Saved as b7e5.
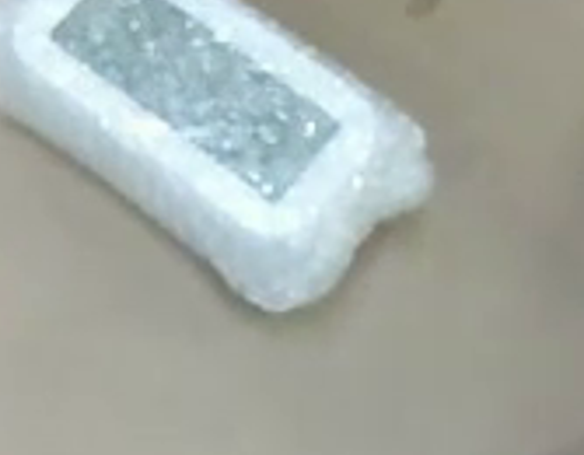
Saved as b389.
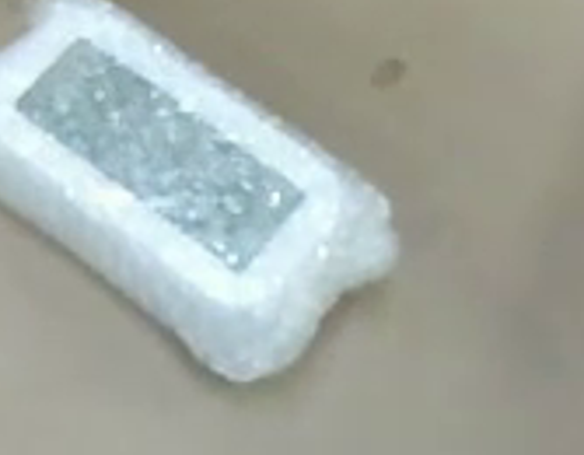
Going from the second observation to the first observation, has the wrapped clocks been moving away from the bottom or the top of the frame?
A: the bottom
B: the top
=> A
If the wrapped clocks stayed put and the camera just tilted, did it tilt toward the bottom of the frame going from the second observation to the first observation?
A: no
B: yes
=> B
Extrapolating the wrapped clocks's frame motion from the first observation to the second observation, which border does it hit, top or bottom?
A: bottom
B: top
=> A
